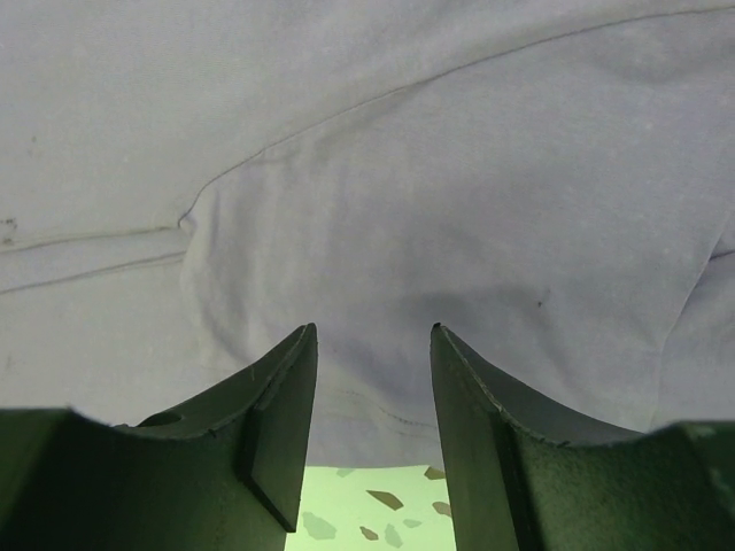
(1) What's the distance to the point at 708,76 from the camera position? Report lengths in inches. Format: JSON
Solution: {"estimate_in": 5.9}
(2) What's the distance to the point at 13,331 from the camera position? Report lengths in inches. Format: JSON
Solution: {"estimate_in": 9.9}
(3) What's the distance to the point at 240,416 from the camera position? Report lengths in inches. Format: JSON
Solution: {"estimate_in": 3.0}
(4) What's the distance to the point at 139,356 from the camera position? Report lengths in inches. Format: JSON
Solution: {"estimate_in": 9.2}
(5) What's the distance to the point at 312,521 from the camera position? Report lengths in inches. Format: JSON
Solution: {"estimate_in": 9.2}
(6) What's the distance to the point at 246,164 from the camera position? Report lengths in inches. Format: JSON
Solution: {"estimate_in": 7.7}
